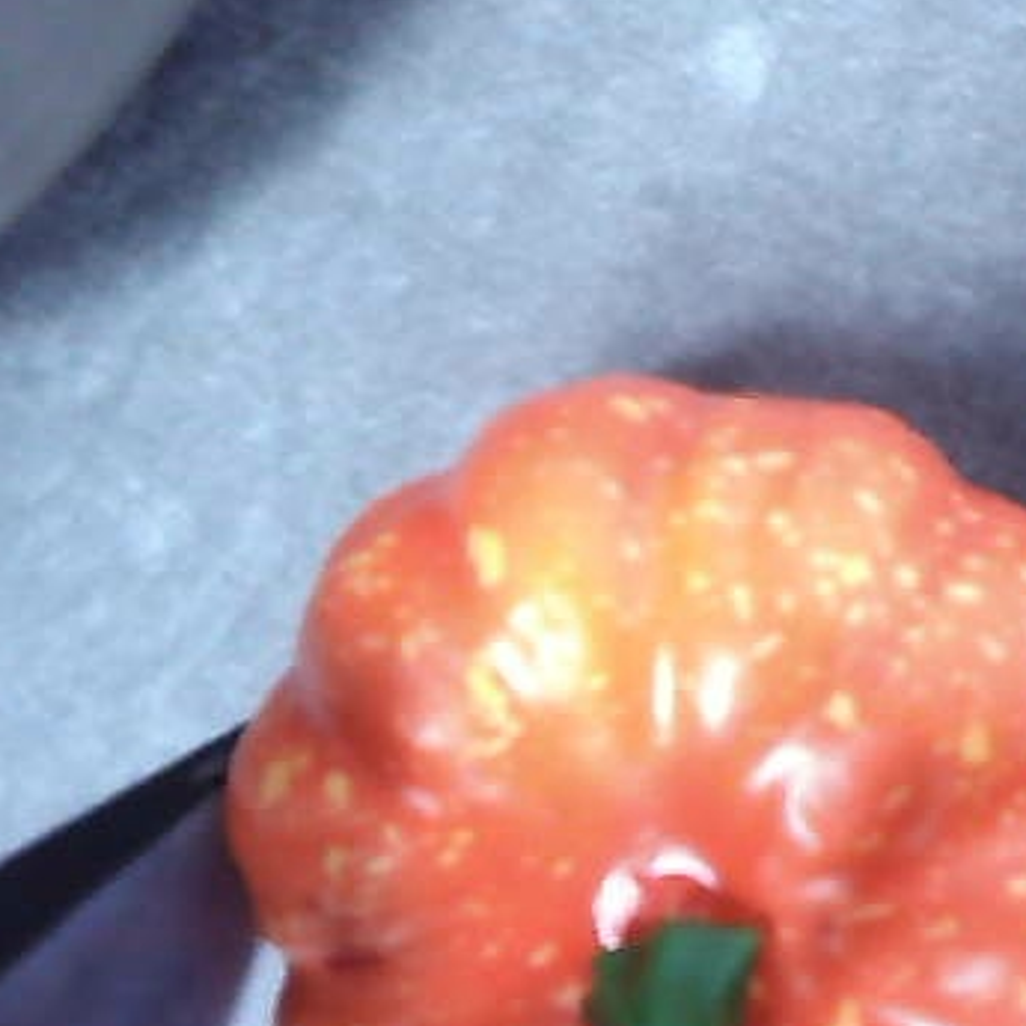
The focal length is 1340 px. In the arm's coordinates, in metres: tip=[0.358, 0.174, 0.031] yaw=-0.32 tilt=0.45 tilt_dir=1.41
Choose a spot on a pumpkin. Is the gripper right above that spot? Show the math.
Pumpkin: at (703, 780)
Where the gripper would land: (709, 754)
Offset right in the image ≈ 0.003 m
Offset up in the image ≈ 0.002 m
Image right, in the arm's axes = (cos(yaw), sin(yaw)) = (cos(-0.32), sin(-0.32)) = (0.949, -0.315)
Image up, in the arm's axes = (-sin(yaw), cos(yaw)) = (0.315, 0.949)
Move = offset right × image right + offset up × image up = 0.003 × (0.949, -0.315) + 0.002 × (0.315, 0.949) = (0.003, 0.001) m
Goal = tip + move = (0.358, 0.174) + (0.003, 0.001) = (0.361, 0.175) m
Distance to move = √(0.003² + 0.001²) = 0.003 m
Lined up (within 0.02 m)? 0.003 < 0.02, so yes
